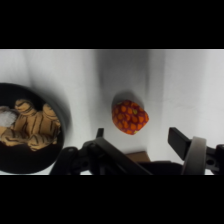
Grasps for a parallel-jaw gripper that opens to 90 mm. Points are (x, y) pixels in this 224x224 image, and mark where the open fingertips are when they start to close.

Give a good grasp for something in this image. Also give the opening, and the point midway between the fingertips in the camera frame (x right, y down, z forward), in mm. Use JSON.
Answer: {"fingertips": [[109, 124], [147, 104]], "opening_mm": 90, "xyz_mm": [32, 2, 252]}

